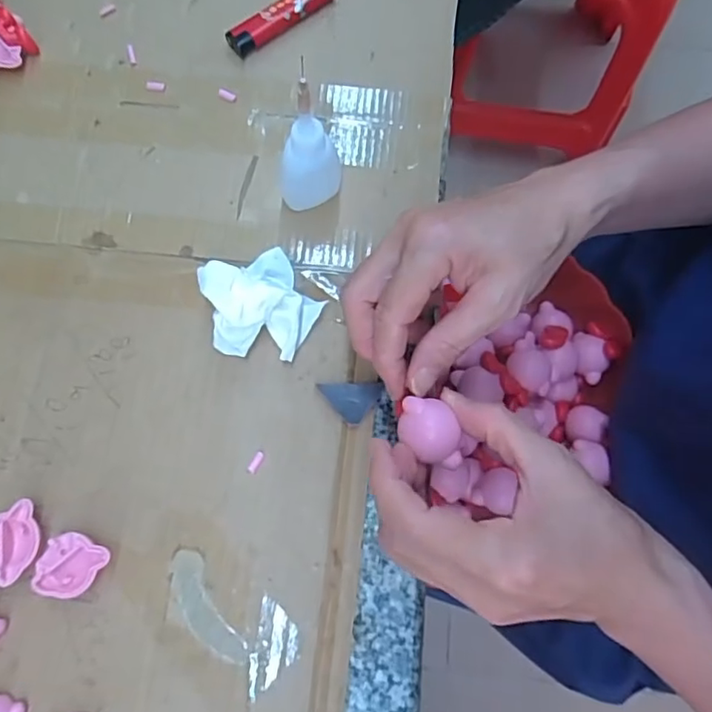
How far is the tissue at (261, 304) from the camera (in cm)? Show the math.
Edge pixels: (210, 304), (325, 304)
Physical size ≈ 6.2 cm
Size in the image = 325 - 210 = 115 px
Focal length ≈ 580 px
Depth = focal length × physical size / size in the image = 580 × 6.2 / 115 = 31.3 cm
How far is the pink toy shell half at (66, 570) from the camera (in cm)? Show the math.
Edge pixels: (82, 533), (47, 597)
Physical size ≈ 3.6 cm
Size in the image = √((82 - 47)² + (597 - 533)²) = 73 px
Depth = focal length × physical size / size in the image = 580 × 3.6 / 73 = 28.6 cm
